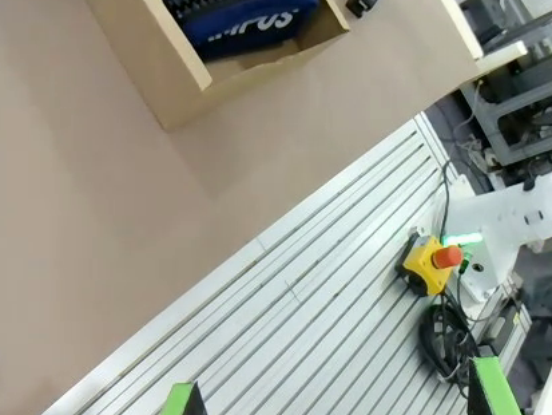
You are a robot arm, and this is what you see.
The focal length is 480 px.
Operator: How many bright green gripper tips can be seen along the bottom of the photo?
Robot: Two
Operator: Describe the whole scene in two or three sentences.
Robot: A plain brown surface fills the upper left, with an open cardboard box at the top holding a dark blue item with white lettering. Below and to the right is a grooved, silvery-white metal platform with a yellow control box, a red button and coiled black cables on it. Two bright green gripper tips poke in at the bottom edge.
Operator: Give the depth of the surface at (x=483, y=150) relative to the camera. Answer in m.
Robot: approx. 2.668 m
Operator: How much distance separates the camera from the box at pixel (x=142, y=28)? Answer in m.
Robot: approx. 0.423 m
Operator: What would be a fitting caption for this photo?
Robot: A gripper's view of a brown work surface with an open cardboard box, beside a grooved metal platform.
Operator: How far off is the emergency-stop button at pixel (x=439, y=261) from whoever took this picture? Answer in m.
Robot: approx. 0.788 m
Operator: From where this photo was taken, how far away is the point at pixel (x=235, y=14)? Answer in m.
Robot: approx. 0.455 m
